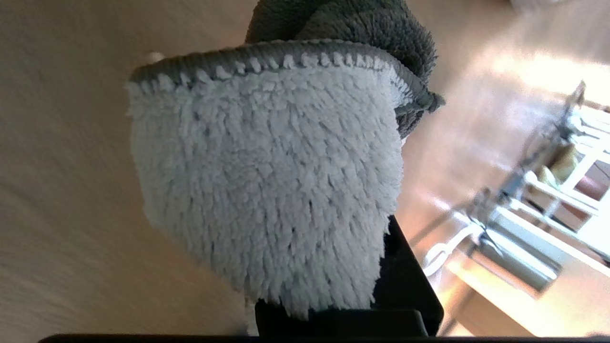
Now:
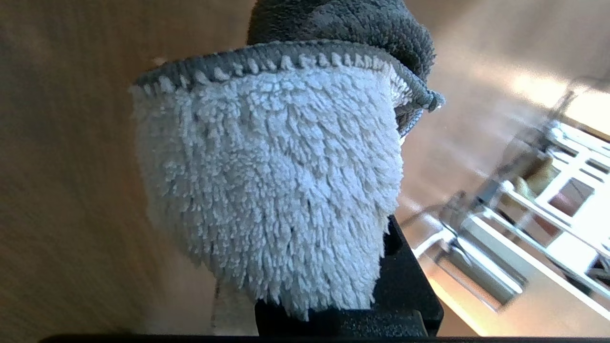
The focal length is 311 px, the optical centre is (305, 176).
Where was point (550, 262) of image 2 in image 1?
[584, 247]
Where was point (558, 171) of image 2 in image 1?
[582, 156]
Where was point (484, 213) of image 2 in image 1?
[511, 205]
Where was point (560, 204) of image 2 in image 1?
[586, 187]
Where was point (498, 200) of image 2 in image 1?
[524, 190]
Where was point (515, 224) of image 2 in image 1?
[544, 212]
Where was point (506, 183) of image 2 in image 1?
[529, 173]
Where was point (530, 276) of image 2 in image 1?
[564, 262]
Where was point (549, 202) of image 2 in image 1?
[575, 186]
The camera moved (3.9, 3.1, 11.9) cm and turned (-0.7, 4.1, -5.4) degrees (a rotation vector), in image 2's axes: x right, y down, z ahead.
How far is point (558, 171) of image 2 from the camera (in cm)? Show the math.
Match in image 1: (582, 156)
Lens distortion: small
Corrected for the turn = (582, 156) rotated by (0.7, -4.1, 5.4) degrees = (545, 177)
Disparity in x = 545 - 558 = -13 px
Pixels from centre = 545 - 305 = 240 px
Depth = (focal length * move right - pixels from centre * move ahead) / disparity = (311 * 3.9 - 240 * 11.9) / (-13) = (1212.9 - 2856) / (-13) = -1643.1 / (-13) = 126.4 cm
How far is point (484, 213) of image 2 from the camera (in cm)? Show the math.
Match in image 1: (511, 205)
Lens distortion: small
Corrected for the turn = (511, 205) rotated by (0.7, -4.1, 5.4) degrees = (477, 217)
Disparity in x = 477 - 484 = -7 px, too small to triangulate
Estimated depth ≈ 128.7 cm
